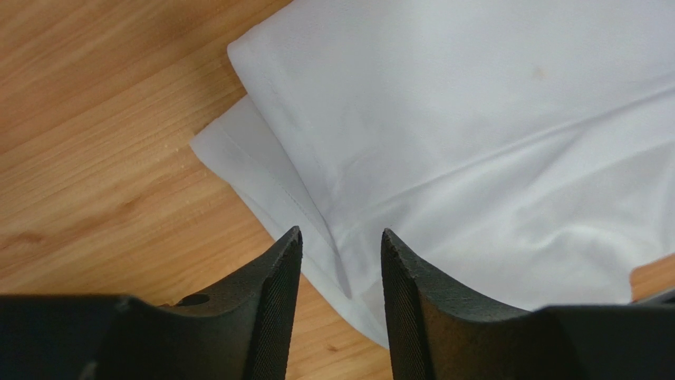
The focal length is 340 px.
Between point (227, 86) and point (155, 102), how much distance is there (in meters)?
0.035

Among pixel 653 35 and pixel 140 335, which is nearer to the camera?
pixel 140 335

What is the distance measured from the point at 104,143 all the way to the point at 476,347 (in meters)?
0.190

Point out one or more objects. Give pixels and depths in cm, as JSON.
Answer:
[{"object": "layered hem", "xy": [317, 198], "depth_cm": 19.7}]

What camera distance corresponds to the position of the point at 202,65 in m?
0.161

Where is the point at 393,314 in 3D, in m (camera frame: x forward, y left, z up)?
(0.112, -0.017, -0.040)

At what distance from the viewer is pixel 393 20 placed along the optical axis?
0.163m

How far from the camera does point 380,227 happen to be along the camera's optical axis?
211 millimetres

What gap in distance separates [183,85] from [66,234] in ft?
0.357

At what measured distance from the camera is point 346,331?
24.4 centimetres

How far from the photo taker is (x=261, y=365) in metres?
0.078

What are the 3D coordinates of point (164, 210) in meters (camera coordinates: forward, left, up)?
(0.188, 0.098, -0.009)

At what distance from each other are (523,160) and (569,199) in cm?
4.8

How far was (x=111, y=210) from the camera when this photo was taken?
0.184m

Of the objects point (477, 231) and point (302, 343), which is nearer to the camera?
point (477, 231)

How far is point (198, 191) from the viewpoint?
0.187 meters

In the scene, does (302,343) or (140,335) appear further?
(302,343)

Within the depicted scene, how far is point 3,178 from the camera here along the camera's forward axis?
0.170 m
